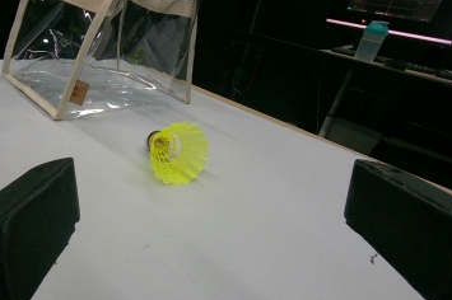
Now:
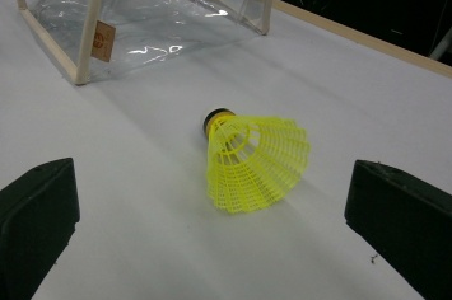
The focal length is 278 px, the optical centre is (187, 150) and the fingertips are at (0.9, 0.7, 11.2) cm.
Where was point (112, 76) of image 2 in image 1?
[80, 117]
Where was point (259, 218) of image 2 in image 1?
[183, 188]
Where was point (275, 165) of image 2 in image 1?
[190, 159]
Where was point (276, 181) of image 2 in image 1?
[192, 168]
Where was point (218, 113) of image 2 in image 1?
[155, 133]
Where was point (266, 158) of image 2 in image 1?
[185, 156]
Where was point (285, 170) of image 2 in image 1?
[196, 161]
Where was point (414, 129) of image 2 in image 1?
[275, 153]
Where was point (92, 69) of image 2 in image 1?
[68, 110]
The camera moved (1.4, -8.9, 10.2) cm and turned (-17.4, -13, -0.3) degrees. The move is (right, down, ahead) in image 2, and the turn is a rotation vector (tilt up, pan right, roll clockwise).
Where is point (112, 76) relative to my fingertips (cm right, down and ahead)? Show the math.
In image 1: (80, 117)
Lens distortion: small
Corrected for the turn = (80, 117) rotated by (17.4, 13, 0.3) degrees = (143, 29)
Disparity in y = 29 - 76 = -47 px
Pixels from centre = 29 - 150 = -121 px
Depth = (focal length * move down - pixels from centre * move ahead) / disparity = (278 * (-8.9) - (-121) * 10.2) / (-47) = (-2474.2 - (-1234.2)) / (-47) = -1240 / (-47) = 26.4 cm
Right of the camera = (x - centre x) * depth / focal length = (112 - 187) * 26.4 / 278 = -7.1 cm
Down from the camera = (y - centre y) * depth / focal length = (76 - 150) * 26.4 / 278 = -7.0 cm
From the fingertips = (right, down, depth) - fingertips = (-7.1, -7.0, 26.4) - (0.9, 0.7, 11.2) = (-8.0, -7.7, 15.2) cm
If I closed now, would that point be between the fingertips? no
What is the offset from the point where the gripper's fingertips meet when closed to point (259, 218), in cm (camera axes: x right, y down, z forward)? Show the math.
In image 1: (183, 188)
Lens distortion: small
Corrected for the turn = (183, 188) rotated by (17.4, 13, 0.3) degrees = (248, 103)
Disparity in y = 103 - 218 = -115 px
Pixels from centre = 103 - 150 = -47 px
Depth = (focal length * move down - pixels from centre * move ahead) / disparity = (278 * (-8.9) - (-47) * 10.2) / (-115) = (-2474.2 - (-479.4)) / (-115) = -1994.8 / (-115) = 17.3 cm
Right of the camera = (x - centre x) * depth / focal length = (259 - 187) * 17.3 / 278 = 4.5 cm
Down from the camera = (y - centre y) * depth / focal length = (218 - 150) * 17.3 / 278 = 4.2 cm
From the fingertips = (right, down, depth) - fingertips = (4.5, 4.2, 17.3) - (0.9, 0.7, 11.2) = (3.6, 3.5, 6.1) cm
If I closed now, would that point be between the fingertips? no
